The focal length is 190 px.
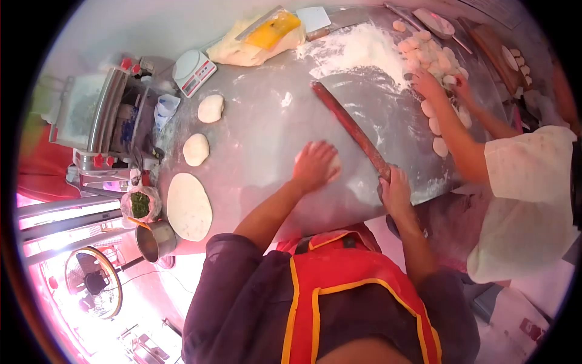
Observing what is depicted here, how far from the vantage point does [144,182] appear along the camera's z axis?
527 millimetres

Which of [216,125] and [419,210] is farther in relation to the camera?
[419,210]

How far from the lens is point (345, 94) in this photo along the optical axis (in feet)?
1.613

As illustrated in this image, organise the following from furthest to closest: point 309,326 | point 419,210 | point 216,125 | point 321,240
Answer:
1. point 419,210
2. point 216,125
3. point 321,240
4. point 309,326

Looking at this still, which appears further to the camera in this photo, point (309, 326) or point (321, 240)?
point (321, 240)

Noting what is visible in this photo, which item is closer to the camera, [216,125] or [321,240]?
[321,240]

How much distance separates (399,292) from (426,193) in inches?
16.11

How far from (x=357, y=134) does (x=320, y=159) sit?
0.404 feet

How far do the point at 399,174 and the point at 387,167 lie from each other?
0.039m

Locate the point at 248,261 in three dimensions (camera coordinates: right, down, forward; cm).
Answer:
(-8.1, 11.6, 25.5)

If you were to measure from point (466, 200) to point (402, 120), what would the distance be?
0.335 m

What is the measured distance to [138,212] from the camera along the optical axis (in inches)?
22.00

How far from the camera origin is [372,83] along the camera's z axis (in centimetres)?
48.2

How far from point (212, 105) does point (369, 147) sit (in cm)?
48.3

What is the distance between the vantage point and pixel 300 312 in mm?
170

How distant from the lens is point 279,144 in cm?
51.4

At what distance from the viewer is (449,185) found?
0.479 metres

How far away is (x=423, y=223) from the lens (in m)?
0.591

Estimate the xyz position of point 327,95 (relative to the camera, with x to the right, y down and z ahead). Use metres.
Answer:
(0.067, -0.241, 0.463)

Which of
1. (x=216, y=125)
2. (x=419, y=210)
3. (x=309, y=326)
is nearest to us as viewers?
(x=309, y=326)

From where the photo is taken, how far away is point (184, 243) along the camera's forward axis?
1.796 ft

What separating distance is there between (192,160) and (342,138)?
467 mm

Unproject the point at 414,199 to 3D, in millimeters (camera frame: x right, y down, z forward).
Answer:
(339, 45, 490)
